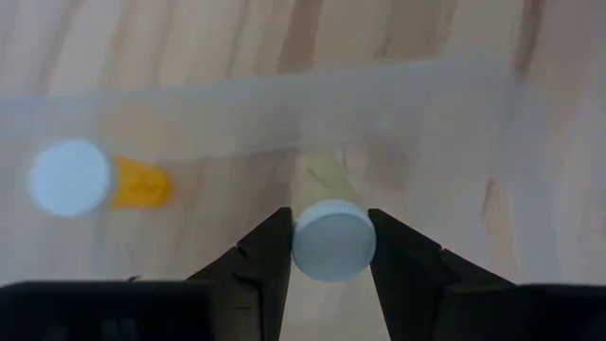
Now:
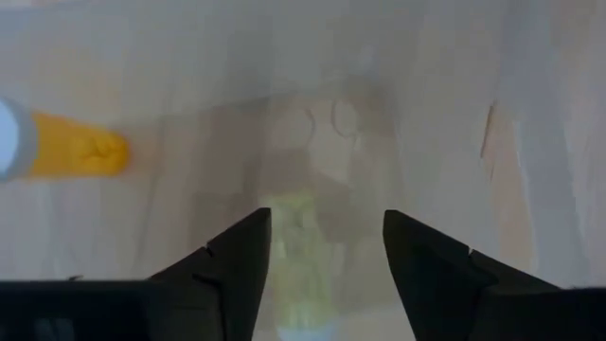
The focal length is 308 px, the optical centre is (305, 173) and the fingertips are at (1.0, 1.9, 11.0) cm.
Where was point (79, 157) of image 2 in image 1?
[128, 190]
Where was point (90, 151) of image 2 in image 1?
[139, 185]
